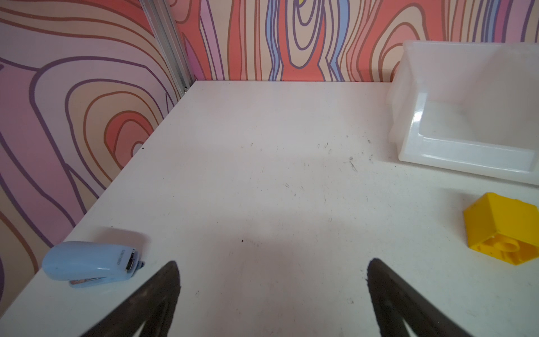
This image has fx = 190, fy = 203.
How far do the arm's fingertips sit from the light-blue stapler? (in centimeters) 15.4
